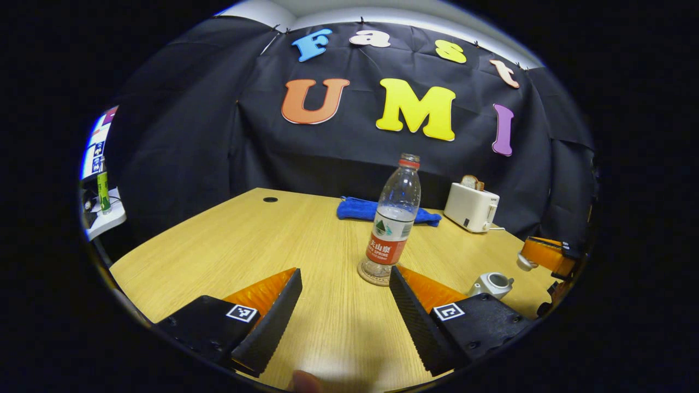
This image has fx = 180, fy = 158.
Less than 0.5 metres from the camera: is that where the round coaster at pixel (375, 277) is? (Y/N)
Y
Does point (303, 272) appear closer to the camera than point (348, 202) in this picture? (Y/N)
Y
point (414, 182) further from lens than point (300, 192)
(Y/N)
N
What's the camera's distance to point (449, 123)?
Somewhere near 0.586 metres.
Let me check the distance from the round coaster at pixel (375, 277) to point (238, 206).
That's roughly 0.453 metres.
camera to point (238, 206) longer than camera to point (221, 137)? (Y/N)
N
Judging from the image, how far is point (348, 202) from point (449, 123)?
They're about 0.580 metres apart.
